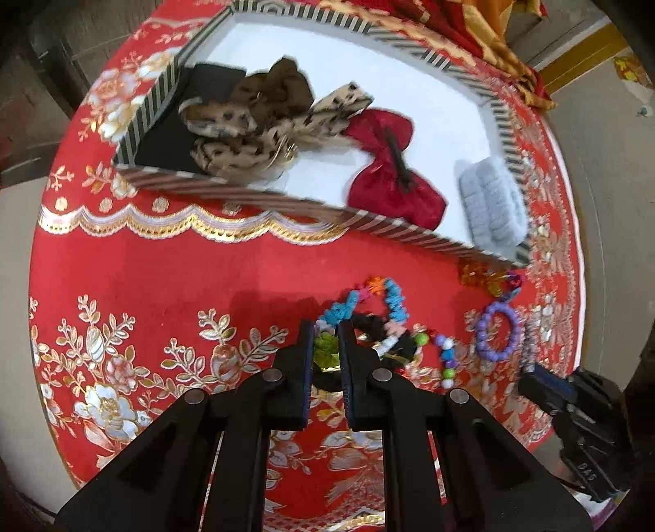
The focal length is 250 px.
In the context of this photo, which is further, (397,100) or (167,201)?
(397,100)

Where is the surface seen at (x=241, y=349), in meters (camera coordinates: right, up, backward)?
(-0.051, -0.051, -0.145)

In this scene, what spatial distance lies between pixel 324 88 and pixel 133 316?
23.0 centimetres

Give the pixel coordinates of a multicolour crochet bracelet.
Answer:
(393,299)

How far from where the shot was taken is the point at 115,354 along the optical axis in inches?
4.77

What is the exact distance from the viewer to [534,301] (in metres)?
0.225

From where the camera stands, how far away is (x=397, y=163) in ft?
0.543

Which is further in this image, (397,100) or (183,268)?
(397,100)

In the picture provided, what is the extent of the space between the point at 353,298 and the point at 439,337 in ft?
0.258

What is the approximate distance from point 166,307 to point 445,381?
0.710ft

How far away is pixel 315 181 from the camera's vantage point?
0.167m

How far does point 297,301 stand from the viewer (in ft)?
0.517

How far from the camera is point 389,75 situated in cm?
20.0

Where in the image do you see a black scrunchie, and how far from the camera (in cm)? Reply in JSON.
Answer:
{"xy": [371, 327], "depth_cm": 15.6}

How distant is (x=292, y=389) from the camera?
7.5 centimetres

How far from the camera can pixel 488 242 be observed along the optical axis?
0.180 m

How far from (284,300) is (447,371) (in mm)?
144

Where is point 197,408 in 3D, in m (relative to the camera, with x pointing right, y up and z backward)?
(-0.038, -0.043, -0.060)

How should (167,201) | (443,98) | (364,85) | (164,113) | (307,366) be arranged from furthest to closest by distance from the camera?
(443,98)
(364,85)
(167,201)
(164,113)
(307,366)
